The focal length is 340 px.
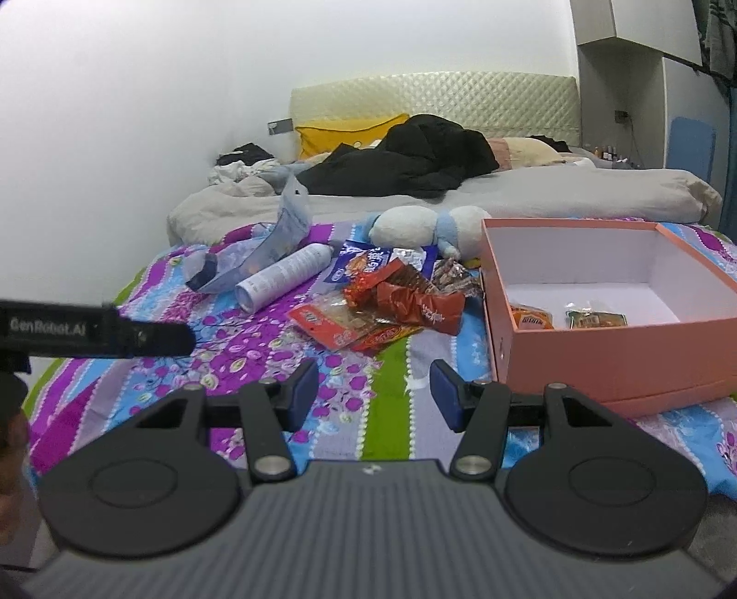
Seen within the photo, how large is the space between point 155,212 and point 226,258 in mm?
1019

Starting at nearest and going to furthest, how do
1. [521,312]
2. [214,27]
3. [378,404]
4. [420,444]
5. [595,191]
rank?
[420,444], [378,404], [521,312], [595,191], [214,27]

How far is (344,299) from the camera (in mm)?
531

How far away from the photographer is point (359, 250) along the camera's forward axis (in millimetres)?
622

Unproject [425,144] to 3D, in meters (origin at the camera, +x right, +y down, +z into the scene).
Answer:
(0.159, -0.440, 1.001)

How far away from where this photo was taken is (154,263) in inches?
30.40

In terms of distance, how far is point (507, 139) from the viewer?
4.016 feet

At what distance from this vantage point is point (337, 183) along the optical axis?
0.920 metres

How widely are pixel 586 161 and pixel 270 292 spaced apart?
1221 mm

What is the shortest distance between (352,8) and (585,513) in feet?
7.719

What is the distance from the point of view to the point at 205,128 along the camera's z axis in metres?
1.669

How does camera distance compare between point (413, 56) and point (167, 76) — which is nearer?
point (167, 76)

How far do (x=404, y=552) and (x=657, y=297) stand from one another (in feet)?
2.030

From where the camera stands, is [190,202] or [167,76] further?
[167,76]

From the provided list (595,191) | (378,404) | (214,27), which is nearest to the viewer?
(378,404)

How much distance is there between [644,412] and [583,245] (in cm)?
30.7

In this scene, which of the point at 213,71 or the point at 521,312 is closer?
the point at 521,312

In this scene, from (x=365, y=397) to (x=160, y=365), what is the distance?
0.976 feet

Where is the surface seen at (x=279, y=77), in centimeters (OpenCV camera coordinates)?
(-61.1, -133.4, 185.0)

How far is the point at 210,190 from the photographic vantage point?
985 millimetres

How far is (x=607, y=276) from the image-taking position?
1.609 ft

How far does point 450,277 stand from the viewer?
1.657 feet

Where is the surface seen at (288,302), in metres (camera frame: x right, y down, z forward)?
(-0.147, 0.029, 0.572)
